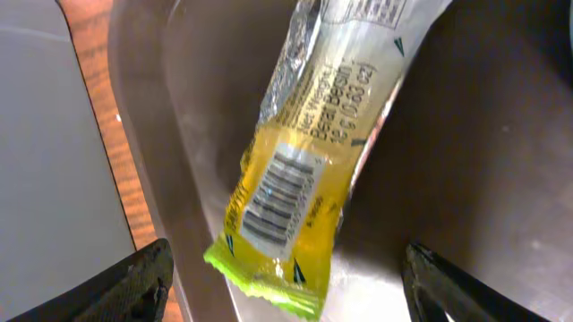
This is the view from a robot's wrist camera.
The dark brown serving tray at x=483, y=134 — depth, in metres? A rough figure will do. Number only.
0.09
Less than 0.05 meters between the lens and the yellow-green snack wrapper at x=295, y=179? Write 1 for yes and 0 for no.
0
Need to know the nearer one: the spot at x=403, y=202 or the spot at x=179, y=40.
spot at x=403, y=202
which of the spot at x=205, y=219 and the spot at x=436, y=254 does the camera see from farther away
spot at x=205, y=219
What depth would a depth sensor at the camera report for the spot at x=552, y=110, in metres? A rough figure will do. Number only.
0.08
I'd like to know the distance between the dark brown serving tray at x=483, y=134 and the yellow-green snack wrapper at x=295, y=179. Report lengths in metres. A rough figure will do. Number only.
0.06
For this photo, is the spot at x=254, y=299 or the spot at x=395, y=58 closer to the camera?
spot at x=395, y=58
